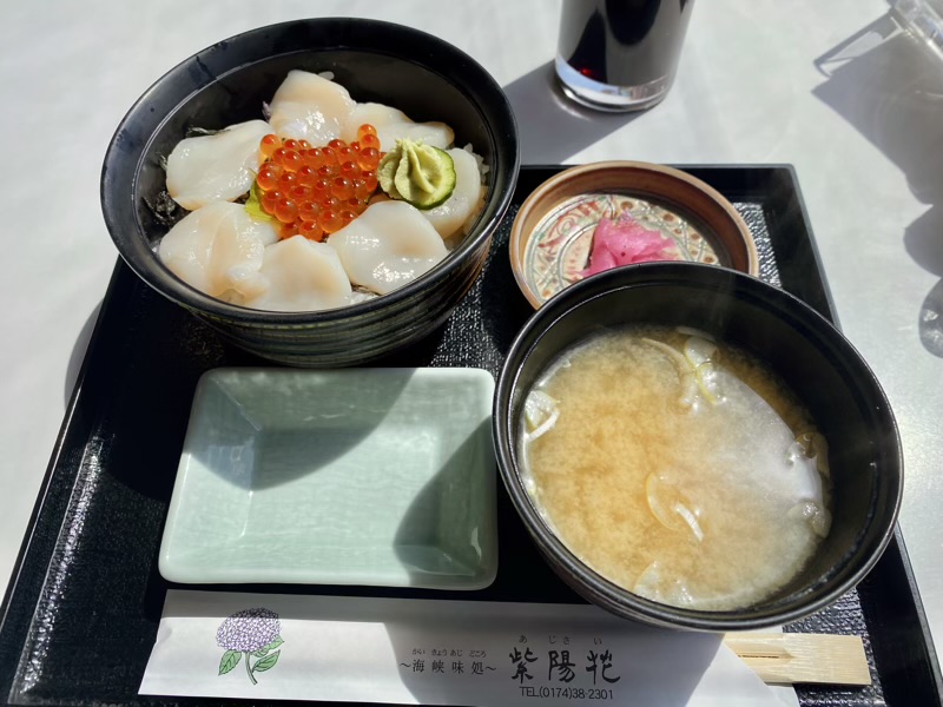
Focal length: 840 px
is the raw scallop slice near column 388, row 246 thinner than 7 cm across
yes
is the cucumber slice near column 417, row 174 thinner than 1.1 cm across
no
is the chopsticks thinner than 2.5 cm across
yes
